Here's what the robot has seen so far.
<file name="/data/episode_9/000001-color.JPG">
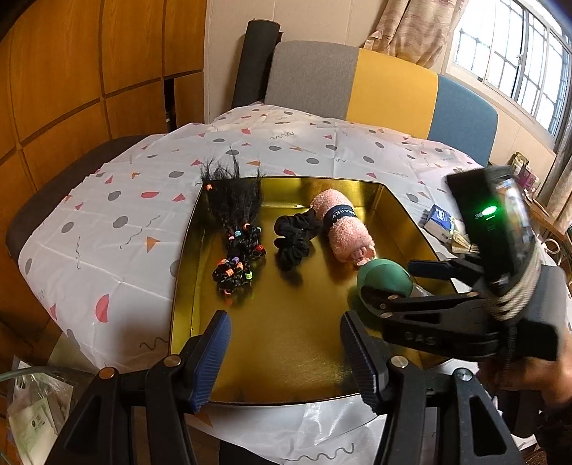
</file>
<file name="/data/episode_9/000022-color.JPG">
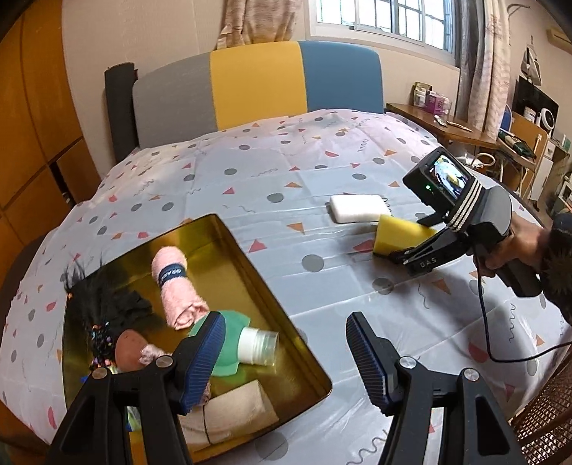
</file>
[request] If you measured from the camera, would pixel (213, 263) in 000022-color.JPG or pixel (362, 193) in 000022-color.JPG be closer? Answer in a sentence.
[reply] Comparing how far pixel (213, 263) in 000022-color.JPG and pixel (362, 193) in 000022-color.JPG are from the camera, the nearer is pixel (213, 263) in 000022-color.JPG.
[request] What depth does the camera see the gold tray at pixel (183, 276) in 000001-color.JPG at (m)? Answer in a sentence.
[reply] The camera sees the gold tray at pixel (183, 276) in 000001-color.JPG at a depth of 0.206 meters.
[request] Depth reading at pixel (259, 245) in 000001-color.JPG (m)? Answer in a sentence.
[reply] Pixel (259, 245) in 000001-color.JPG sits 0.271 meters from the camera.
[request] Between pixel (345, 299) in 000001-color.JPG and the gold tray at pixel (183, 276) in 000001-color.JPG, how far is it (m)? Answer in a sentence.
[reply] The direct distance between the gold tray at pixel (183, 276) in 000001-color.JPG and pixel (345, 299) in 000001-color.JPG works out to 0.172 meters.
